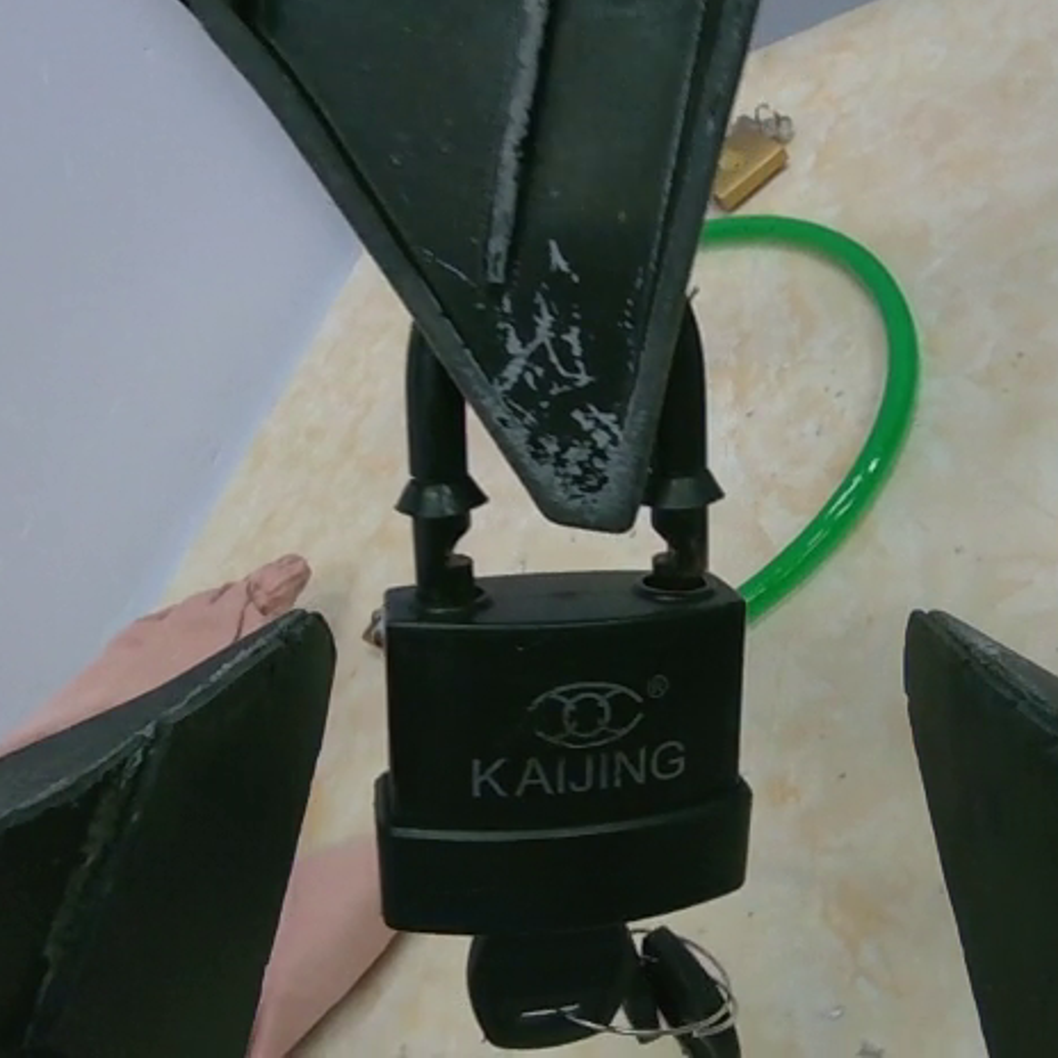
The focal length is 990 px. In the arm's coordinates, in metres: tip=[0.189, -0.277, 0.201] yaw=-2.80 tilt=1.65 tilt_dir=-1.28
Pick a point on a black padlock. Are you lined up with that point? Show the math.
Black padlock: at (562, 790)
Spot straight below the gripper: (615, 638)
Error right in the picture ≈ -0.008 m
Error up in the picture ≈ -0.024 m
Picture right, in the arm's axes = (cos(yaw), sin(yaw)) = (cos(-2.80), sin(-2.80)) = (-0.942, -0.335)
Picture up, in the arm's axes = (-sin(yaw), cos(yaw)) = (0.335, -0.942)
Move = error right · picture right + error up · picture up = -0.008 · (-0.942, -0.335) + (-0.024) · (0.335, -0.942) = (-0.001, 0.025) m
Target = tip + move = (0.189, -0.277) + (-0.001, 0.025) = (0.188, -0.252) m
Length of the move = √((-0.001)² + 0.025²) = 0.025 m
Lined up (within 0.02 m)? 0.025 ≥ 0.02, so no
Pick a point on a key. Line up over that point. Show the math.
Key: at (548, 979)
Spot straight below the gripper: (615, 638)
Error right in the picture ≈ -0.028 m
Error up in the picture ≈ -0.038 m
Picture right, in the arm's axes = (cos(yaw), sin(yaw)) = (cos(-2.80), sin(-2.80)) = (-0.942, -0.335)
Picture up, in the arm's axes = (-sin(yaw), cos(yaw)) = (0.335, -0.942)
Move = error right · picture right + error up · picture up = -0.028 · (-0.942, -0.335) + (-0.038) · (0.335, -0.942) = (0.014, 0.045) m
Target = tip + move = (0.189, -0.277) + (0.014, 0.045) = (0.203, -0.232) m
Length of the move = √(0.014² + 0.045²) = 0.047 m
Lined up to begin with (within 0.02 m)? 0.047 ≥ 0.02, so no
